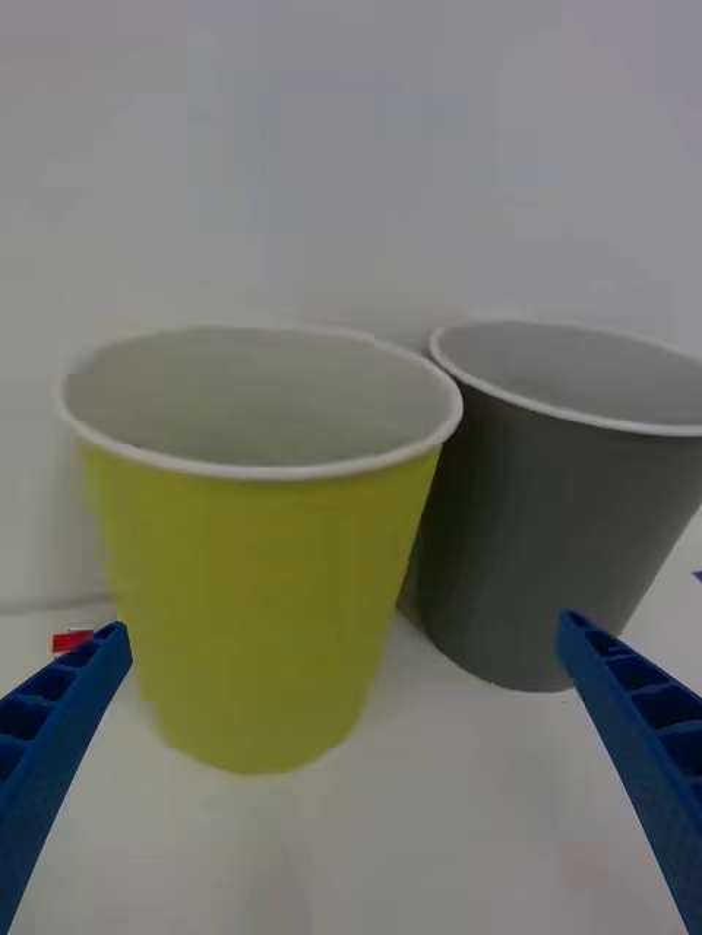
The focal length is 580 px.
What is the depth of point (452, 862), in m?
0.316
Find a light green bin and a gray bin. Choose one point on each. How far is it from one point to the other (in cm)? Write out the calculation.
Light green bin: pixel (263, 585), depth ≈ 25.8 cm
Gray bin: pixel (571, 512), depth ≈ 33.2 cm
Difference in the image plane ≈ 16.9 cm
Depth difference = 33.2 - 25.8 = 7.4 cm
Straight-line distance = √(difference in the image plane² + depth difference²) = √(16.9² + 7.4²) = 18.4 cm
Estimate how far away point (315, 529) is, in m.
0.243
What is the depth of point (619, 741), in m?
0.114
